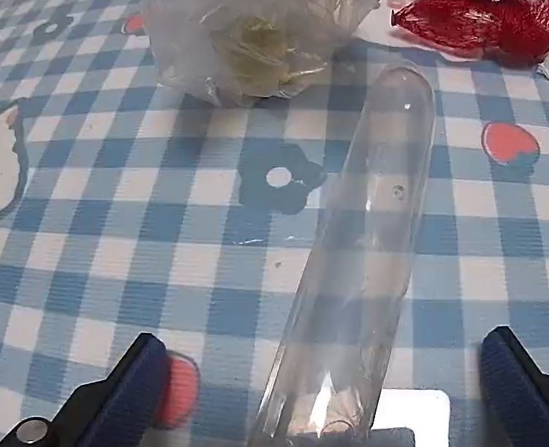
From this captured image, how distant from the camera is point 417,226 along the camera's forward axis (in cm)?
13.8

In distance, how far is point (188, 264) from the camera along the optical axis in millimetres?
141

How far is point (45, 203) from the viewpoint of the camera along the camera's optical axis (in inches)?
6.38

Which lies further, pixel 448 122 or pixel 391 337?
pixel 448 122

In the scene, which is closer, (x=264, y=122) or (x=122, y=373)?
(x=122, y=373)

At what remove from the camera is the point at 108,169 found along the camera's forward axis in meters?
0.166

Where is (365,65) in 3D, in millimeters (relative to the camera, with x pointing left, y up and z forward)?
(-37, 66, 179)

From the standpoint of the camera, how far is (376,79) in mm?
174

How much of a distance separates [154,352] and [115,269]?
43 millimetres

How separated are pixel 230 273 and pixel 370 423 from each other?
6.1 centimetres

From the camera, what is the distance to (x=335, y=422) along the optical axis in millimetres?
111

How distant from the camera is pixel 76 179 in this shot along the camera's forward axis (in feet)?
0.545

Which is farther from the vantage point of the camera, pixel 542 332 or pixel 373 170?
pixel 373 170

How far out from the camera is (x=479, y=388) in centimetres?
11.0

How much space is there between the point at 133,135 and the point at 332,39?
8.6 cm

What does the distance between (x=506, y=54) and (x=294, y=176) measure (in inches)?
4.62

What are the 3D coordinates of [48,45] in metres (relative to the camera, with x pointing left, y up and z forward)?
(0.132, 0.101, 0.223)

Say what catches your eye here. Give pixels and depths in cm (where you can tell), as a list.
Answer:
- long clear plastic sleeve (335, 350)
- desk (475, 210): 13.8 cm
